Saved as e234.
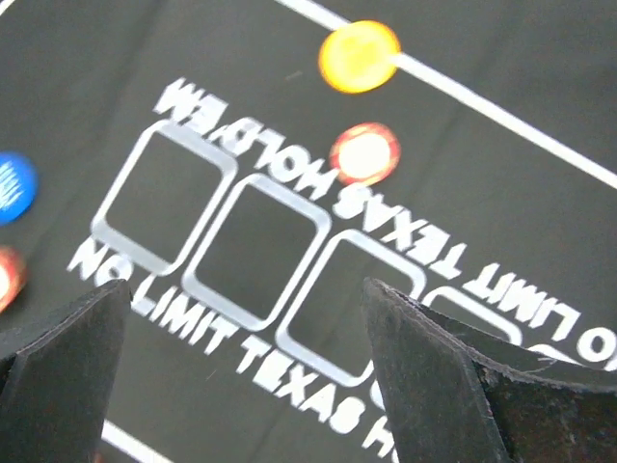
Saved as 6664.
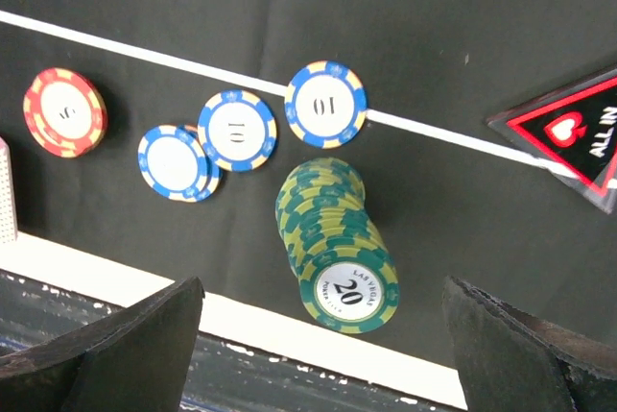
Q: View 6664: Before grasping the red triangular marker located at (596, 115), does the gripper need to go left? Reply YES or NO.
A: NO
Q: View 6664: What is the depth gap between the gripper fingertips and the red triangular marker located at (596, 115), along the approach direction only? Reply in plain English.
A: Around 0.075 metres forward.
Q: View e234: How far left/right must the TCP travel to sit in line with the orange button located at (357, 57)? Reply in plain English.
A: Roughly 0.082 metres to the right for the orange button located at (357, 57).
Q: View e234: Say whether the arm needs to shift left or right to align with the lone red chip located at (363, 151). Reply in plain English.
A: For the lone red chip located at (363, 151), it's right.
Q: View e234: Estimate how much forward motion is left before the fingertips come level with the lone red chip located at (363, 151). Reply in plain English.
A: Around 0.157 metres forward.
